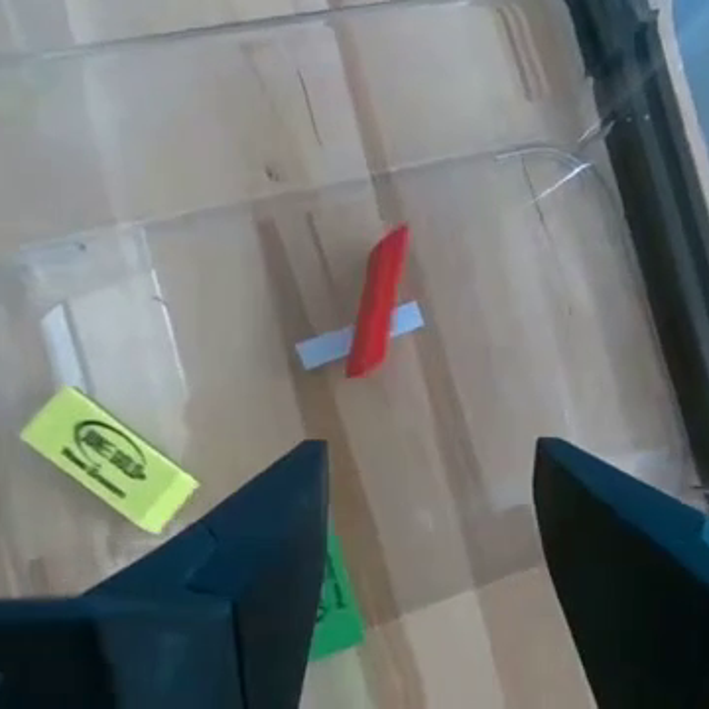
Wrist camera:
Which horizontal direction in the frame leads the red eraser at pixel column 377, row 298 to the yellow eraser at pixel column 107, row 459?
Answer: Left.
Vertical direction only, in the image: which way is the yellow eraser at pixel column 107, row 459 from the red eraser at pixel column 377, row 298, up or down?
Answer: Down.
Would the fingertips move past the red eraser at pixel column 377, row 298 with the gripper advancing 0.064 m?
Answer: No.
Would going 0.093 m forward take the gripper's fingertips beyond the yellow eraser at pixel column 107, row 459?
Answer: Yes.
